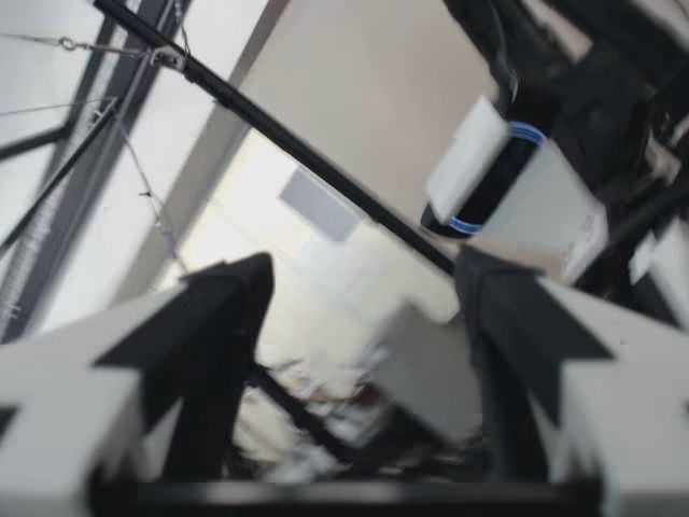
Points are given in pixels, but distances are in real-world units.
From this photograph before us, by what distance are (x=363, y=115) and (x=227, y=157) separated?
1.041 m

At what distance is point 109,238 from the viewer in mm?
3264

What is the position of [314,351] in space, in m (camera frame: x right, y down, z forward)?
(-0.139, 0.443, 3.639)

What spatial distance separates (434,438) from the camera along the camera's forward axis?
3421mm

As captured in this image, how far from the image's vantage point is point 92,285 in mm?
3349

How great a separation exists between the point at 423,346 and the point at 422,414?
34.3 cm

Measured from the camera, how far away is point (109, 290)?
339.5cm

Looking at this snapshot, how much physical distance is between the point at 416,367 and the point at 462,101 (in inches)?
53.79

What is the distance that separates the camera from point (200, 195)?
365.6cm

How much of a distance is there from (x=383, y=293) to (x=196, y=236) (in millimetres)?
1077

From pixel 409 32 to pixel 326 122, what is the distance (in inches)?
19.01

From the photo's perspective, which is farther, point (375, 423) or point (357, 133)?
point (375, 423)

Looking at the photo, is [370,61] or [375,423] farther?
[375,423]

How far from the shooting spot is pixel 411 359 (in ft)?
11.127

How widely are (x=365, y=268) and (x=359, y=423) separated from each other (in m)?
0.822

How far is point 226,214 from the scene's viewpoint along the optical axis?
362.3 cm

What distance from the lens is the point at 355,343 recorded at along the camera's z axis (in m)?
3.551

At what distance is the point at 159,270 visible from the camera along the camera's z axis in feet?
11.872

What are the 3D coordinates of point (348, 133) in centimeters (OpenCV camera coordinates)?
(2.9, -55.2, 279.8)

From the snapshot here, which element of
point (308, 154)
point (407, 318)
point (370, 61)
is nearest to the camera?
point (308, 154)

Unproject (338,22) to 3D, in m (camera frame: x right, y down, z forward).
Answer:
(-0.010, -0.957, 2.662)

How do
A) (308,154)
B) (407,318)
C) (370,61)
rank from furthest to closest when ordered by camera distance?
(407,318) → (370,61) → (308,154)

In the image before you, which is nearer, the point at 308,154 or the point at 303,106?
the point at 308,154
